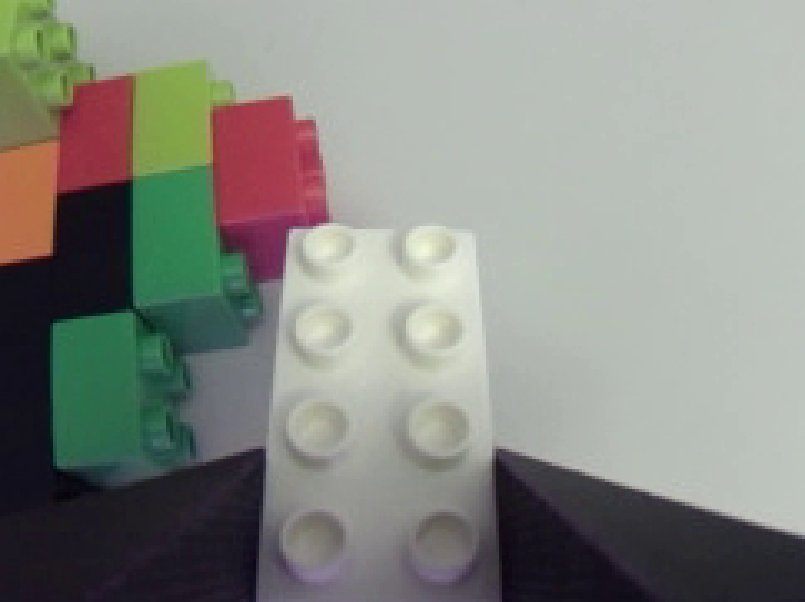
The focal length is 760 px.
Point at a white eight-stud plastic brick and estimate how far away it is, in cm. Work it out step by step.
Position in the image: (384, 407)
Opposite edges: (267, 432), (490, 432)
Apparent size = 490 - 267 = 223 px
Actual size ≈ 3.2 cm
Distance = focal length × actual size / apparent size = 760 × 3.2 / 223 = 10.9 cm
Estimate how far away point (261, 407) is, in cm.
17.3
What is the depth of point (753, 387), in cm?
17.1
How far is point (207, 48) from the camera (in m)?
0.218
